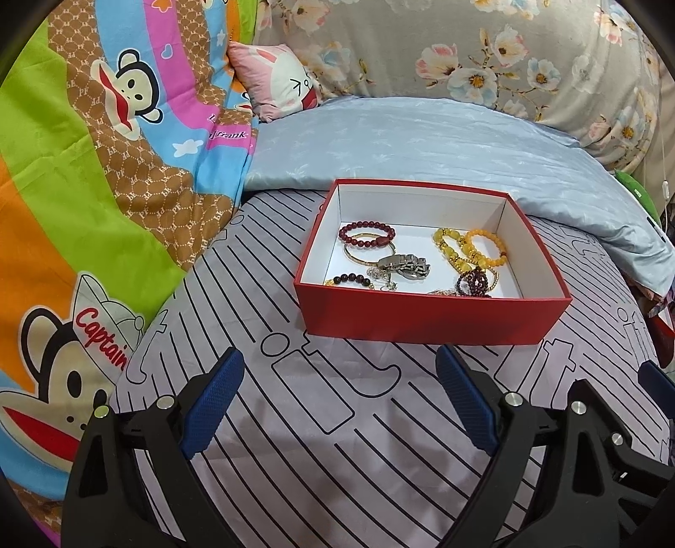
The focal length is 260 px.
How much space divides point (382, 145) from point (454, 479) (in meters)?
0.539

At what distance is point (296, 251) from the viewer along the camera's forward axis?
30.9cm

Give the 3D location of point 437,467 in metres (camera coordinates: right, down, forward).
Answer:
(0.071, 0.138, 0.136)

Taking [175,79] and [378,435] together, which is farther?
[175,79]

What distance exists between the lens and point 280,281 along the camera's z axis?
275mm

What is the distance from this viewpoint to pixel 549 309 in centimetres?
15.5

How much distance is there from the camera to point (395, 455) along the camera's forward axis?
148 millimetres

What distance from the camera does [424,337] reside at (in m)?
0.202

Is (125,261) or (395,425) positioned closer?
(395,425)

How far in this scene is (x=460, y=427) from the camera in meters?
0.155

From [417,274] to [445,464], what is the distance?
18.6 cm

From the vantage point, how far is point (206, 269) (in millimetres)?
296

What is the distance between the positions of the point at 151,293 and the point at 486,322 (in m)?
0.350

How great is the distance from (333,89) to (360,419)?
118.0 centimetres

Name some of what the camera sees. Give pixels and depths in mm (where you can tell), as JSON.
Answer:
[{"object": "dark red bead bracelet", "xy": [367, 234]}, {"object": "red box", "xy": [426, 318], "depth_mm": 182}, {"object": "orange bead bracelet", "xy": [484, 249]}, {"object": "dark purple bead bracelet", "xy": [472, 280]}, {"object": "thin gold bangle", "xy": [359, 255]}, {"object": "silver watch band", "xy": [404, 265]}]

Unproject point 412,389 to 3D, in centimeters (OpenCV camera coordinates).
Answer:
(5.8, 9.0, 18.3)

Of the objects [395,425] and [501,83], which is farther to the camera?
[501,83]

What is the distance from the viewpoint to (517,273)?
9.75 inches
